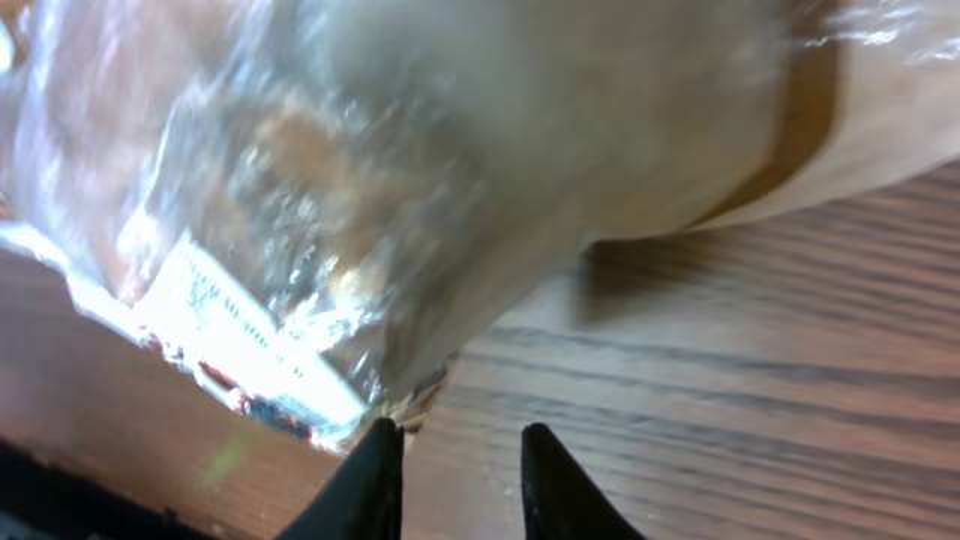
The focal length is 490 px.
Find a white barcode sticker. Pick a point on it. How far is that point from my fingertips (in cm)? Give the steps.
Where the fingertips would meet: at (474, 446), depth: about 9.5 cm
White barcode sticker: at (198, 308), depth: about 8.4 cm
Forward = object depth - fingertip depth = 8.4 - 9.5 = -1.1 cm
Right of the fingertips: about -4.8 cm
Down from the fingertips: about -2.8 cm
Total distance = sqrt(forward^2 + right^2 + down^2) = sqrt((-1.1)^2 + (-4.8)^2 + (-2.8)^2) = 5.7 cm
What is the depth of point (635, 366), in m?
0.11
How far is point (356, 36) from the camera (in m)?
0.06
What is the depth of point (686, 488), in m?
0.12
